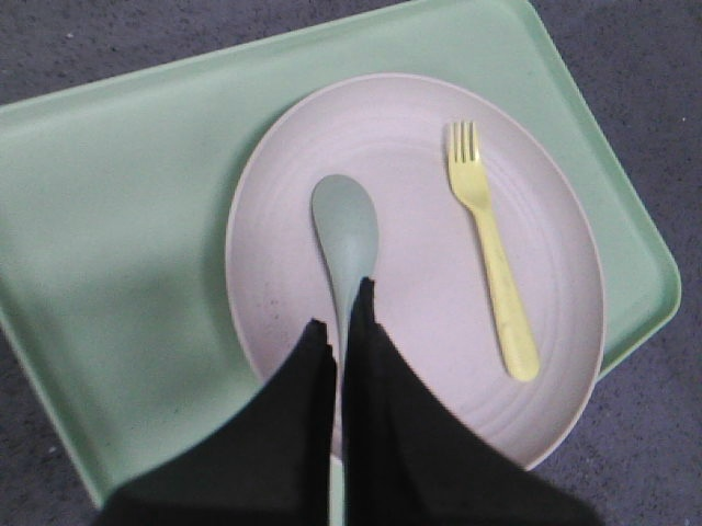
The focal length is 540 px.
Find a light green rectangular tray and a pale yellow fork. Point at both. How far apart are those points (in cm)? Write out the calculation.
Light green rectangular tray: pixel (121, 167), depth ~ 25.7 cm
Pale yellow fork: pixel (466, 170), depth ~ 33.1 cm
Offset across the image ~ 18.0 cm
Depth offset = 33.1 - 25.7 = 7.4 cm
Straight-line distance = sqrt(offset across the image**2 + depth offset**2) = sqrt(18.0**2 + 7.4**2) = 19.5 cm
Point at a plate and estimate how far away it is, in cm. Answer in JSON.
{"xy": [371, 128], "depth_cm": 30.7}
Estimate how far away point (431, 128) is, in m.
0.325
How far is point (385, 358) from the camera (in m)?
0.098
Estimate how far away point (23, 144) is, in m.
0.243
